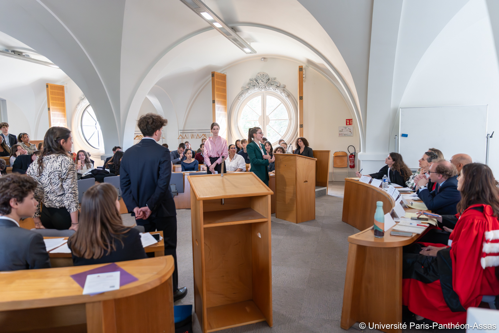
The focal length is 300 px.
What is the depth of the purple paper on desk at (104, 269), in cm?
134.6
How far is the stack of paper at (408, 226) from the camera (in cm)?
242.8
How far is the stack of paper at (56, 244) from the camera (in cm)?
208.4
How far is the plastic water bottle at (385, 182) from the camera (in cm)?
412.1
